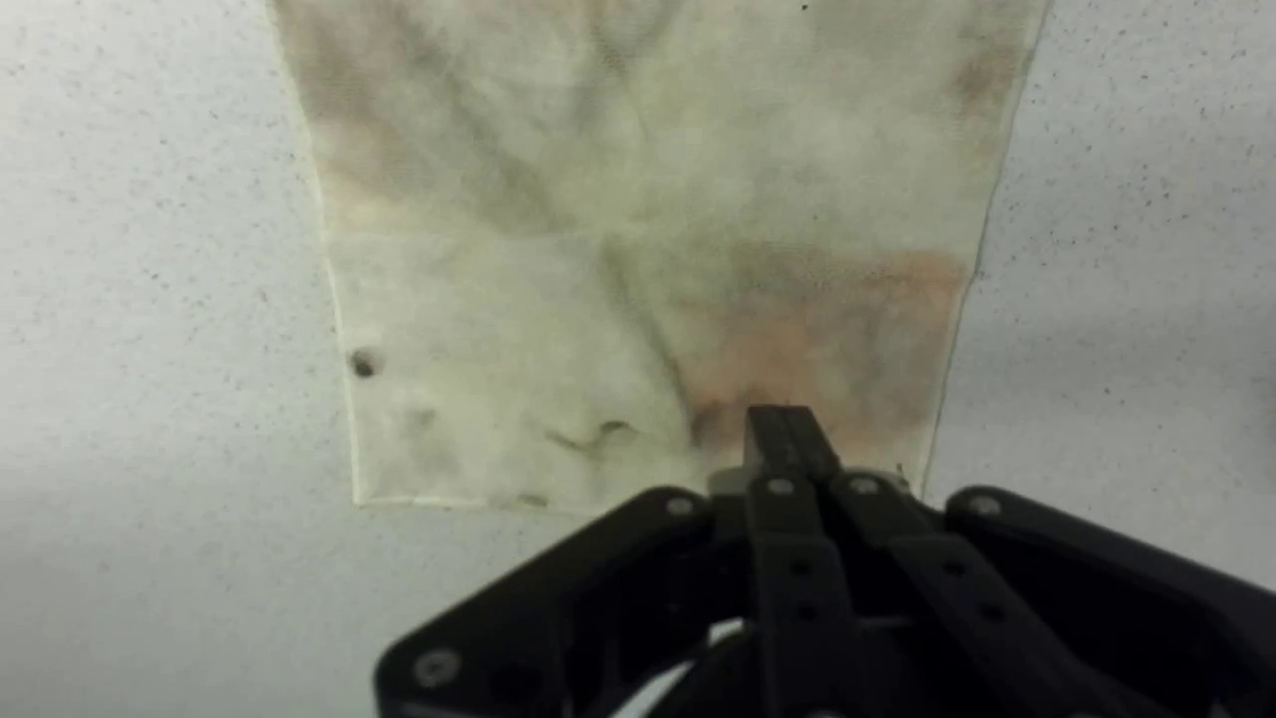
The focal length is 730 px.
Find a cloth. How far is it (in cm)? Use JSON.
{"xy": [658, 187], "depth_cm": 30.4}
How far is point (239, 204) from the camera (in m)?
0.315
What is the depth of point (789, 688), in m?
0.074
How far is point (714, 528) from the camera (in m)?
0.123
